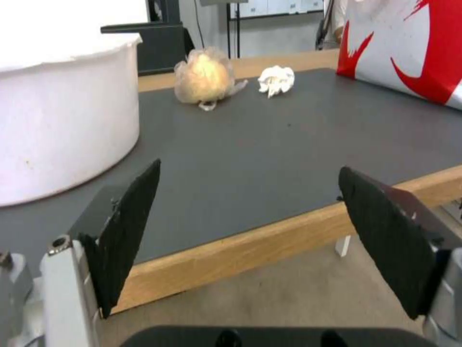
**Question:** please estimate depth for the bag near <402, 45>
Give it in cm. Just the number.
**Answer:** 35.6

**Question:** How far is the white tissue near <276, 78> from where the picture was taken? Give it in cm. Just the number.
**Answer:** 40.3

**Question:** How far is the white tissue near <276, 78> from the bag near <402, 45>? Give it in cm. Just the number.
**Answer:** 19.2

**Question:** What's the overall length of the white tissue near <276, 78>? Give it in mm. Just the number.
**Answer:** 62

